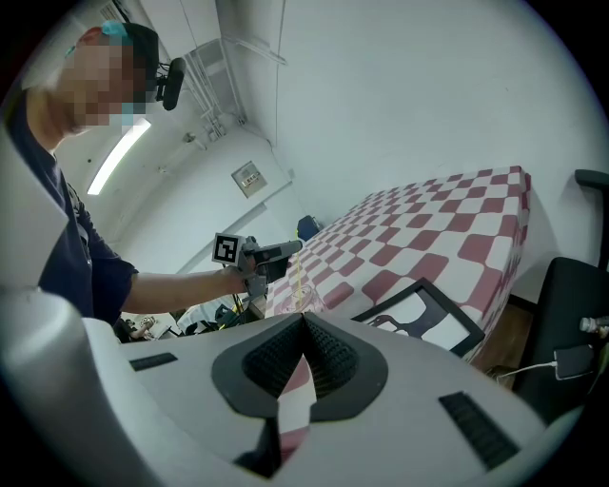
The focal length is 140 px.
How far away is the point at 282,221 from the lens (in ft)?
8.918

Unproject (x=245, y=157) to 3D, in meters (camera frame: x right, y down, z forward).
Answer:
(-1.115, -1.581, 2.361)

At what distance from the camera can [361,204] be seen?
101.4 centimetres

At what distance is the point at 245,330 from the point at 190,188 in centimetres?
320.9

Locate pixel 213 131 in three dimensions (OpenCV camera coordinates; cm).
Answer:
(-163.0, -197.5, 195.0)

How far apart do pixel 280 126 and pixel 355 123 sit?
133.2 centimetres

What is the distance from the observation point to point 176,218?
2.254m

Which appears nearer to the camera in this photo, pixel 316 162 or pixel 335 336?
pixel 335 336

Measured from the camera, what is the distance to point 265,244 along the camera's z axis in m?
2.739

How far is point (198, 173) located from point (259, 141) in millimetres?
1318

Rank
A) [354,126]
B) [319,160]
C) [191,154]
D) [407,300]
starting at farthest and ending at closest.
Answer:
[191,154]
[319,160]
[354,126]
[407,300]

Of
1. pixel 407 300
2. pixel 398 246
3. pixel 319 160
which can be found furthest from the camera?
pixel 319 160

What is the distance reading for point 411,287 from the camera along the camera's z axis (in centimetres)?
22.6

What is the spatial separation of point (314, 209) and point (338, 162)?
157.6cm

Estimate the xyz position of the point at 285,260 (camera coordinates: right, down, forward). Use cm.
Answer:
(-4.6, 4.5, 34.8)

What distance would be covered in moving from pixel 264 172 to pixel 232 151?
29.66 inches

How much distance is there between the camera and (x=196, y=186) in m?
2.254

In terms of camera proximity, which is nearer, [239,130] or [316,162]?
[316,162]

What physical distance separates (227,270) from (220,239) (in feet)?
0.242

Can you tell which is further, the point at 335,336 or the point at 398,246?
the point at 398,246

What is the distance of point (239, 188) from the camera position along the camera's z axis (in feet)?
8.000

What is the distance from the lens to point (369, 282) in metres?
0.331

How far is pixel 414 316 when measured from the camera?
0.184 metres
